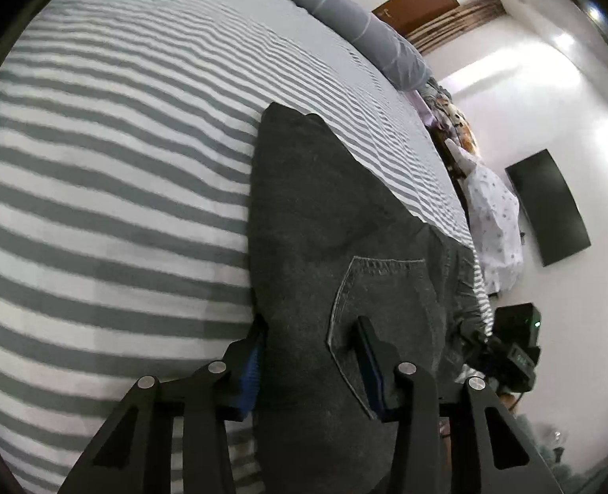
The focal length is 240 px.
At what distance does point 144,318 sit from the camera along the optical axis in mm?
82

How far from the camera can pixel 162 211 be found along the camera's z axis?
0.331 feet

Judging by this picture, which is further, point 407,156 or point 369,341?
point 407,156

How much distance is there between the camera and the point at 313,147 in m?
0.173

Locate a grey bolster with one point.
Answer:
(371, 33)

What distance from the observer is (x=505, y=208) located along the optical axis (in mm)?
1338

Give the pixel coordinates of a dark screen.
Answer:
[550, 208]

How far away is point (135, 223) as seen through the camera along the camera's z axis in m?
0.090

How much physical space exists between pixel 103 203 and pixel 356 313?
145 millimetres

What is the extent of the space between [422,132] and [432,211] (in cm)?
64.8

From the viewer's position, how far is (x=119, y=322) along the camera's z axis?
7.3cm

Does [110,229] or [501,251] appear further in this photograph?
[501,251]

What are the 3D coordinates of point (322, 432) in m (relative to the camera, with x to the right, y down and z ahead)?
(0.008, 0.088, 0.091)

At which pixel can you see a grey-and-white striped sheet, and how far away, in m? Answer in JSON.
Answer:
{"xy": [110, 187], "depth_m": 0.083}

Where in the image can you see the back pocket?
(383, 290)

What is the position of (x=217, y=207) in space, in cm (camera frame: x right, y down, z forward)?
(-4.6, -2.2, 12.4)

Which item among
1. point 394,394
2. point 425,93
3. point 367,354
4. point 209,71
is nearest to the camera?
point 394,394

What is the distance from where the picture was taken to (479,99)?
5.935 feet

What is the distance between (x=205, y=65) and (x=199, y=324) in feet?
0.647

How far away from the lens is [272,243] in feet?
0.414

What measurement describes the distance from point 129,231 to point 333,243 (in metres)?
0.115
